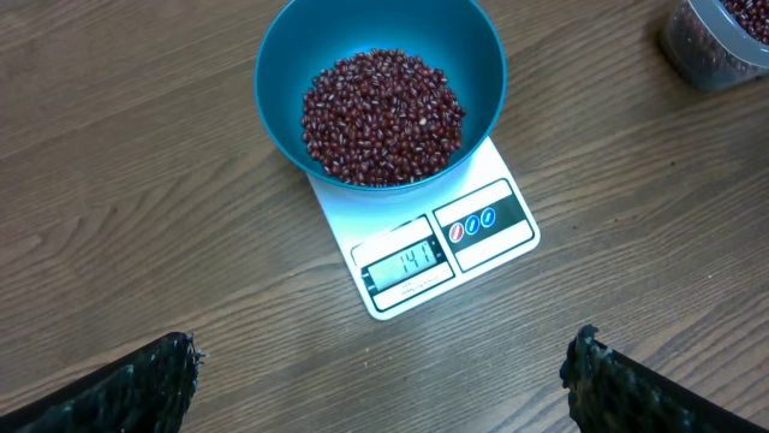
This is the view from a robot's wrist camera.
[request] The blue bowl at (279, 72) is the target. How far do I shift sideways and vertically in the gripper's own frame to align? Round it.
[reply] You'd move 8cm left and 4cm up.
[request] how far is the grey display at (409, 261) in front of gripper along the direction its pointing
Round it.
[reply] 19cm.
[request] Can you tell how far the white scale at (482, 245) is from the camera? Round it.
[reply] Close to 31cm.
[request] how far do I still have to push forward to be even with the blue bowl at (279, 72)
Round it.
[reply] Something like 23cm.
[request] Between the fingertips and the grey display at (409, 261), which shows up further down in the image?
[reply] The fingertips are further down in the image.
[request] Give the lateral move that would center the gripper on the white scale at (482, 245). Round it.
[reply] Close to 8cm right.
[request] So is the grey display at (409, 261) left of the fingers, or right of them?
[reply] Right for the grey display at (409, 261).
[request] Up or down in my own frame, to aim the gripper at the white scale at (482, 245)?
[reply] Shift down.
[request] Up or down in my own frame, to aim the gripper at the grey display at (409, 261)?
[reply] You'd move down.
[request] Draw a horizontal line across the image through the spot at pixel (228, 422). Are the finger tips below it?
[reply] No.
